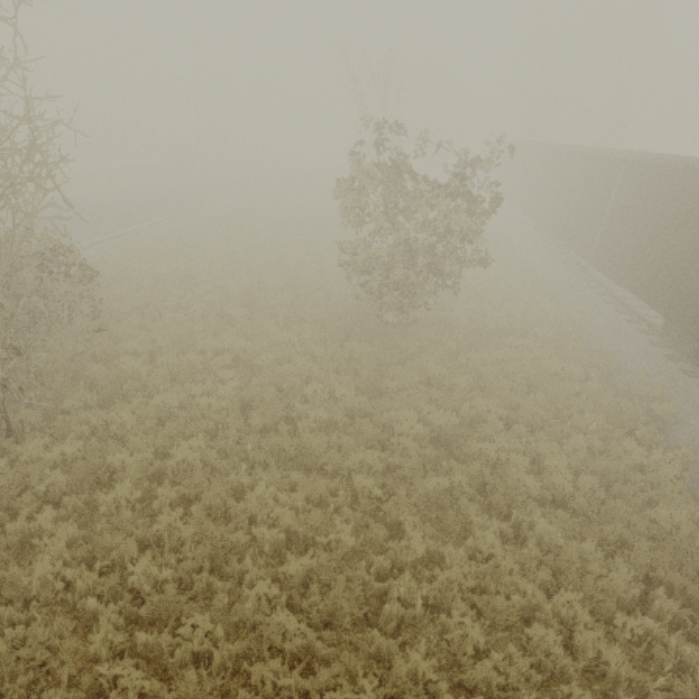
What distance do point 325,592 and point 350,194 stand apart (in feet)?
35.4

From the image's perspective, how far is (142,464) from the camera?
811cm

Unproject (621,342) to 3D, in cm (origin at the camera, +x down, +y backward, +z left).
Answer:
(-15, -1628, -824)

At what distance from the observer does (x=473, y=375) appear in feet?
43.0

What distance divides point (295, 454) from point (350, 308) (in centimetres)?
795

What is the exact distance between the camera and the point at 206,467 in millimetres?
8628

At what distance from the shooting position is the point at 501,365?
13927 mm

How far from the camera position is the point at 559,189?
1040 inches

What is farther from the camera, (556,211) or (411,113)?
(411,113)

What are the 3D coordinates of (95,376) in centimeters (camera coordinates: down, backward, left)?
(61, -1056, 565)

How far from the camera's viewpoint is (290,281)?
18165 mm

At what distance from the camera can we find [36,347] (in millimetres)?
11235

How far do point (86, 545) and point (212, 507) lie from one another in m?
1.90

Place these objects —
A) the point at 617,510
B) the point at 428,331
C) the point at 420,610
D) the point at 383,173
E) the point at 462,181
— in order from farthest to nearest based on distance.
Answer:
the point at 428,331 > the point at 383,173 > the point at 462,181 > the point at 617,510 > the point at 420,610

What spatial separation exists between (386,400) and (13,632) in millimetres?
7400

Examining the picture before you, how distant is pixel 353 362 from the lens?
12390 millimetres

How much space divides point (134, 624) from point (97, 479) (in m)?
2.63

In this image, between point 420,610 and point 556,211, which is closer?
point 420,610

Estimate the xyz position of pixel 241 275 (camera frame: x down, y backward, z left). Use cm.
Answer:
(-284, -1929, 427)

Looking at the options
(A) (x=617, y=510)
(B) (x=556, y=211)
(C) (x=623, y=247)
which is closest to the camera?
(A) (x=617, y=510)

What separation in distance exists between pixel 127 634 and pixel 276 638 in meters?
1.76
